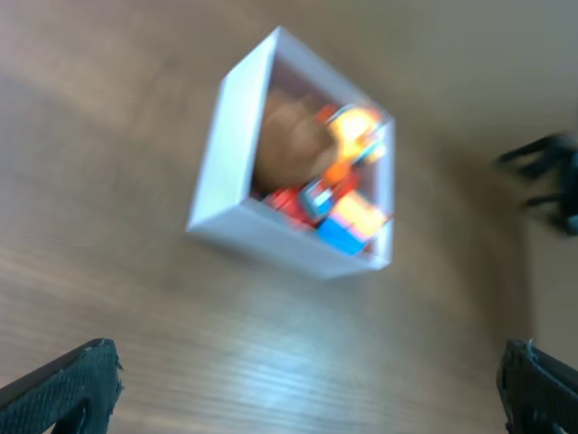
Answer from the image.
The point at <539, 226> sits 1.01 m from the camera.
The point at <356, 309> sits 0.50 m from the camera.
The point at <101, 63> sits 0.36 m from the camera.
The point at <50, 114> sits 0.33 m from the camera.
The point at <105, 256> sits 0.33 m from the camera.
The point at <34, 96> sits 0.32 m from the camera.
